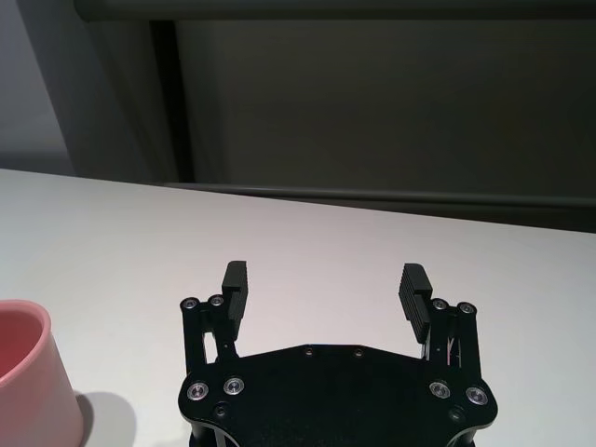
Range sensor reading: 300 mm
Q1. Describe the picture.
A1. A black two-fingered gripper is over a white surface, with part of a pink cup-like container at the left and a dark panel behind.

Q2. From this vantage point, how far off is pixel 196,276 in metres? Round it.
A2. About 0.35 m.

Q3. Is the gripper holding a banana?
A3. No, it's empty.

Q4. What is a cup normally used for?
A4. A cup is normally used for holding drinks or small items.

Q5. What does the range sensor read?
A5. 300 mm

